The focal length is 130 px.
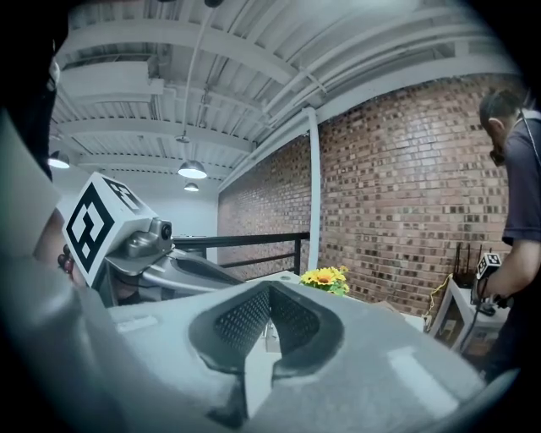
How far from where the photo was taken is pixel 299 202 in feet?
5.524

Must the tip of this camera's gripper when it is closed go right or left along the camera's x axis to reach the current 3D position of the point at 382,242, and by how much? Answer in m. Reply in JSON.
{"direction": "right", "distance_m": 0.922}

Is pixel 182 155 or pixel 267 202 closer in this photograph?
pixel 267 202

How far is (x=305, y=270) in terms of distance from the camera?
4.978 ft

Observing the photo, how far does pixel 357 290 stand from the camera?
0.980 metres

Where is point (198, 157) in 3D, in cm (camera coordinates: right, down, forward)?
(-231.0, -183.1, 346.5)

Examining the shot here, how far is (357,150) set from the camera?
1.046 metres

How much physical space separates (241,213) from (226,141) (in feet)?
5.829

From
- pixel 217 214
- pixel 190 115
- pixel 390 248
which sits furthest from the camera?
pixel 217 214

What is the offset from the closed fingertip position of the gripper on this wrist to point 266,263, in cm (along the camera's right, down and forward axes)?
(-9.5, 78.7, 209.9)

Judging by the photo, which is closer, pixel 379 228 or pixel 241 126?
pixel 379 228

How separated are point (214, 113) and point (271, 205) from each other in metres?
2.013

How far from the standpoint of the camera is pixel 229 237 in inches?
38.21

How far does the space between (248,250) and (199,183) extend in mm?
3950

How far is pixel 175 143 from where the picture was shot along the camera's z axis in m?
2.533

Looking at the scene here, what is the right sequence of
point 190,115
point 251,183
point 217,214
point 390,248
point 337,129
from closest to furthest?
1. point 390,248
2. point 337,129
3. point 190,115
4. point 251,183
5. point 217,214

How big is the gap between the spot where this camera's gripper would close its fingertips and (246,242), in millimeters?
964

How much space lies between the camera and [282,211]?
1954 millimetres

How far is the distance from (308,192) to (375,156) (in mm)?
836

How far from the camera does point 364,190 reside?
101.1cm

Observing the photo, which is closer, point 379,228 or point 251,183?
point 379,228

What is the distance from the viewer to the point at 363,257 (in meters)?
0.984

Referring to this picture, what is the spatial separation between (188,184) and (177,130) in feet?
7.194

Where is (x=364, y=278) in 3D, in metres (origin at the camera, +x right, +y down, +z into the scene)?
(0.837, 0.565, 0.948)

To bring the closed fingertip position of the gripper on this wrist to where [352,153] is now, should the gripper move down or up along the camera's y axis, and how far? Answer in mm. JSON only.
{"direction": "up", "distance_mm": 690}

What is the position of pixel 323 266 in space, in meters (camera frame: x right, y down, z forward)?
(0.568, 0.563, 1.322)

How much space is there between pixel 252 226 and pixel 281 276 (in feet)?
6.826
